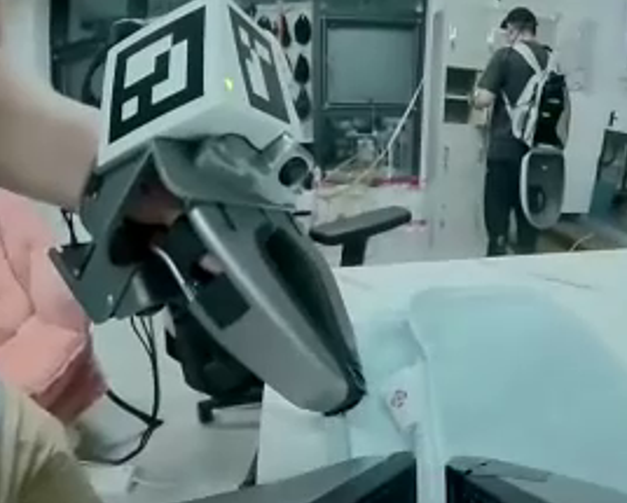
1. Quick one: the surface at (431, 272) nearer the lens than the surface at (338, 377)? Answer yes or no.
No
2. Which lies at a shorter distance from the camera: the surface at (284, 314) or the surface at (317, 54)?
The surface at (284, 314)
3. Is the surface at (459, 242) farther from the camera than the surface at (256, 223)? Answer yes or no.
Yes
4. What's the 3D distance the surface at (284, 314) to the surface at (256, 223)?
Approximately 2.0 in
